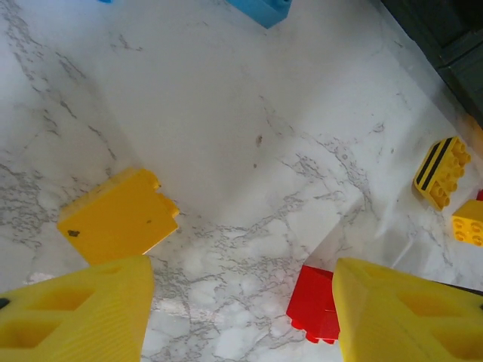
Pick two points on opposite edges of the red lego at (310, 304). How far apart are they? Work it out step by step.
True span ≈ 5.0 cm
Endpoints: (306, 266), (315, 342)
Span in the image = √((315 - 306)² + (342 - 266)²) = 77 px
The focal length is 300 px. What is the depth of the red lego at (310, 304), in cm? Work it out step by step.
Distance = focal length · true span / span in the image = 300 · 5.0 / 77 = 19.5 cm
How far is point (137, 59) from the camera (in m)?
0.15
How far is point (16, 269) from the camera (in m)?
0.14
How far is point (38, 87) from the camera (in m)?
0.13
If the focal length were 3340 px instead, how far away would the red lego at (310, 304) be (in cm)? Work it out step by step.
Distance = focal length · true span / span in the image = 3340 · 5.0 / 77 = 216.9 cm
